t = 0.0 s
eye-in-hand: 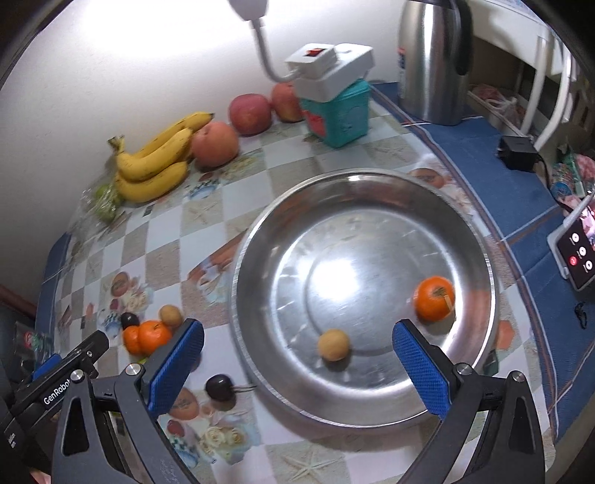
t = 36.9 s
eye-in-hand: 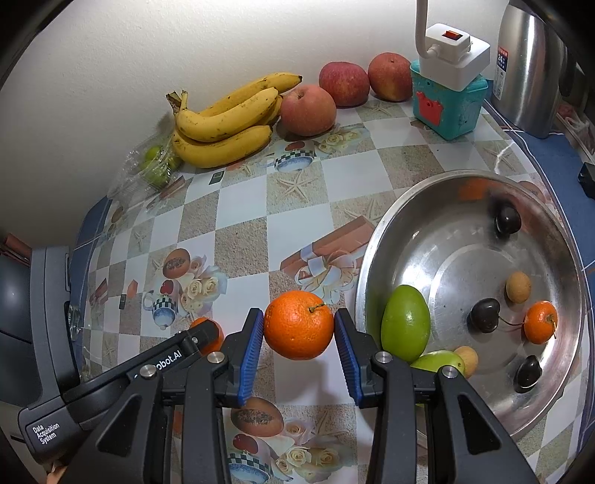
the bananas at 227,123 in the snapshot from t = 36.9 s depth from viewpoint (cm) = 25.3
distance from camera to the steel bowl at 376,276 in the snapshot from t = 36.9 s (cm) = 15.8
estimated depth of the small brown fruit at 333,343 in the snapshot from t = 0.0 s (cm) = 16.2
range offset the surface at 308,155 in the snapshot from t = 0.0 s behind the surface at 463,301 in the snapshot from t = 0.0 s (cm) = 12.5
